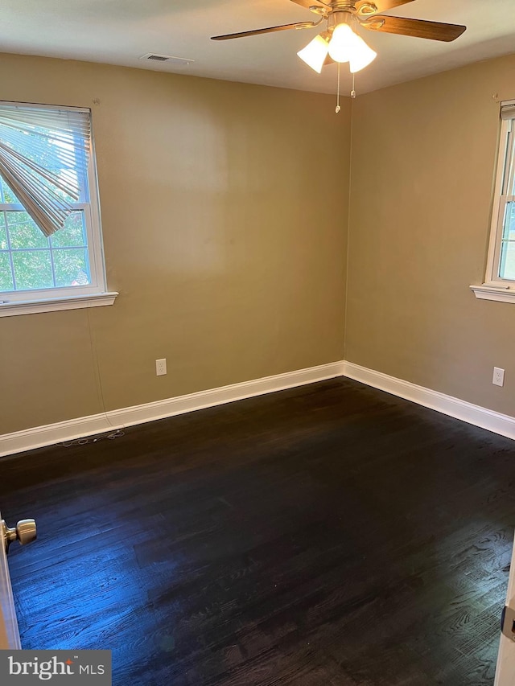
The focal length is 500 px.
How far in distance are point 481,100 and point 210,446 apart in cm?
285

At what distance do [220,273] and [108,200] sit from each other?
3.21 feet

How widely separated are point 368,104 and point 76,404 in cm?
322

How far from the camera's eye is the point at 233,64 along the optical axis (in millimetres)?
3098

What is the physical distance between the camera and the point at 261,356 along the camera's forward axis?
13.6ft

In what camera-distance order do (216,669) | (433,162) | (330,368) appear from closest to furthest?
(216,669), (433,162), (330,368)

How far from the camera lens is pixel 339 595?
1978 mm

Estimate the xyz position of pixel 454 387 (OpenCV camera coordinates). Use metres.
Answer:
(1.46, 0.33, 3.66)

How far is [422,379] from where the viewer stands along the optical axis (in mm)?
3908

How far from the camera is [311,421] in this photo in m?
3.63

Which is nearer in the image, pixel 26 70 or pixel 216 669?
pixel 216 669

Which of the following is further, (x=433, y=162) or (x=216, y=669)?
(x=433, y=162)

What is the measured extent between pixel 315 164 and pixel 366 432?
219 cm

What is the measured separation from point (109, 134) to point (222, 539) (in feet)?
8.25

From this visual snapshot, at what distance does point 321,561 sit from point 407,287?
242cm

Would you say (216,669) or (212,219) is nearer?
(216,669)

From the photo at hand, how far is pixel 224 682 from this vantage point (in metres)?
1.61

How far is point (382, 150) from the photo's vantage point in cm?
394

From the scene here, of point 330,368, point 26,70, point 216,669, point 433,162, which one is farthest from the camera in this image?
point 330,368

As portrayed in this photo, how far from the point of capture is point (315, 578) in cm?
207

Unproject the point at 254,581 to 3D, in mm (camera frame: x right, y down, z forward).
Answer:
(-12, 990, 2059)

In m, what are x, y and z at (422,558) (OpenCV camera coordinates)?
(0.73, 0.95, 2.18)

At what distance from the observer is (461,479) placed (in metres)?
2.82
